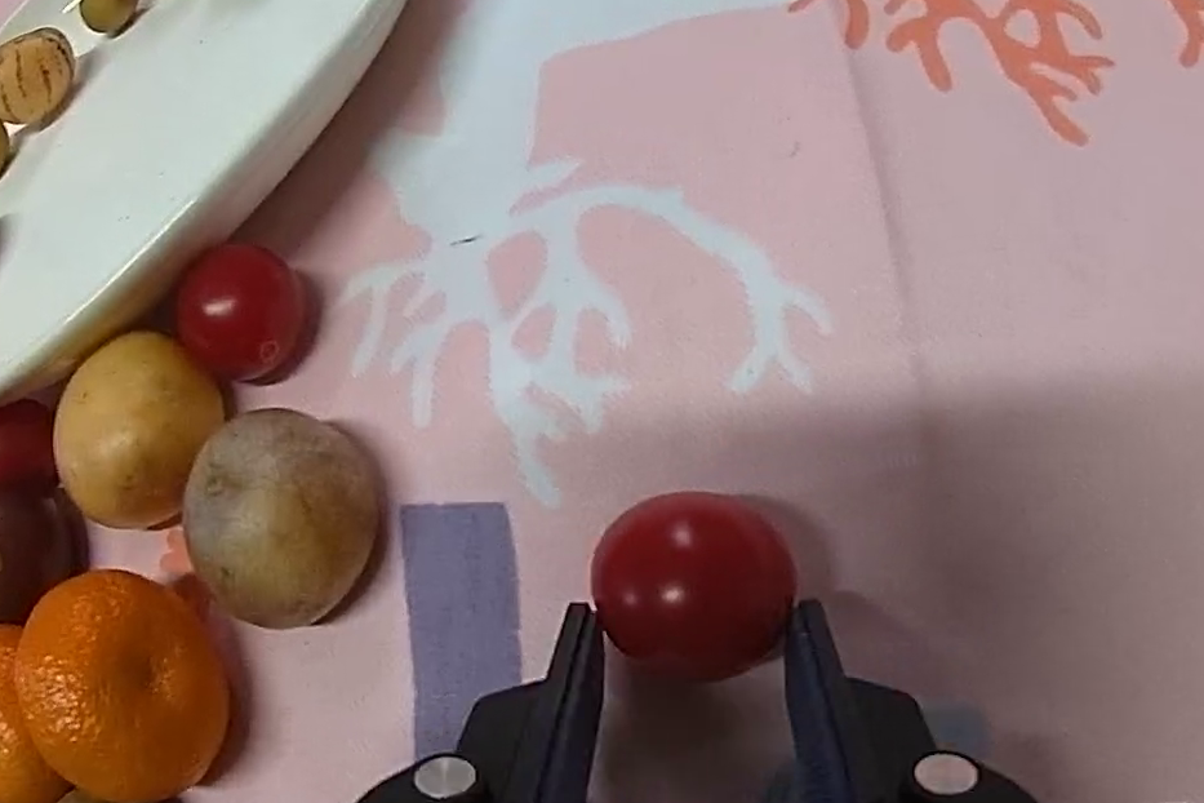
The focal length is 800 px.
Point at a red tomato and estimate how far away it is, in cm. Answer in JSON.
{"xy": [691, 571], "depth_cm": 11.2}
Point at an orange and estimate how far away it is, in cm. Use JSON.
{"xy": [124, 687], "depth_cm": 11.0}
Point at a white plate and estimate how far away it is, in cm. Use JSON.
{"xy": [189, 116], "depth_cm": 19.4}
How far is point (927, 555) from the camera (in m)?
0.130
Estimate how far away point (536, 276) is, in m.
0.160
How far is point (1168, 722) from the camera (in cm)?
11.3
